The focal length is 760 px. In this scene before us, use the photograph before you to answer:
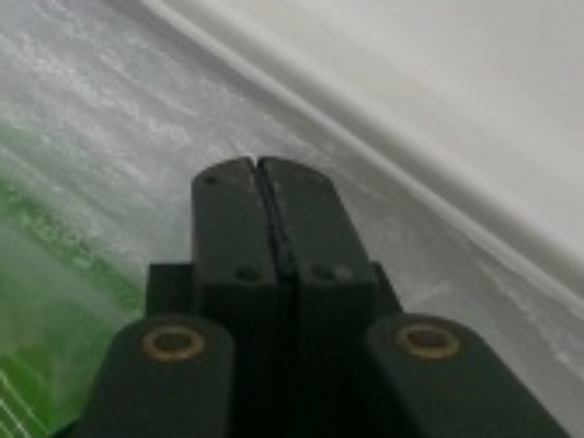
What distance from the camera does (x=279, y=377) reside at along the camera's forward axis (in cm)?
8.1

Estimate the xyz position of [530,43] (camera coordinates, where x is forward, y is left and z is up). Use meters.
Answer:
(0.130, -0.039, 0.029)

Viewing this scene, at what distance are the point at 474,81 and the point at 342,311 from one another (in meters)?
0.065

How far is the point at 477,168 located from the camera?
0.116 m

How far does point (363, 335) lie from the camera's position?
0.074m

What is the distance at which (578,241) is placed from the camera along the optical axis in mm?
108

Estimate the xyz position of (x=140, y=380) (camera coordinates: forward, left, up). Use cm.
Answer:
(6.5, 1.3, -1.4)

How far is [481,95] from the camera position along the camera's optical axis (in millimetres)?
128

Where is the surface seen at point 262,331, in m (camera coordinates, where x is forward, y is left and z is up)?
(0.078, 0.003, -0.011)

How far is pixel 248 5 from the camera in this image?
13.4 cm

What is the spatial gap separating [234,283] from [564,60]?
3.12 inches

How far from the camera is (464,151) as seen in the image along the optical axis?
11.5 cm

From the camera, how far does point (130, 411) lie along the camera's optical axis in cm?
6.1

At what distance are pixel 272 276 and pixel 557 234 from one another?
0.146 feet

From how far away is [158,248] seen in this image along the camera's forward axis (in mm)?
99

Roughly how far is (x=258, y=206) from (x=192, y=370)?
0.030m
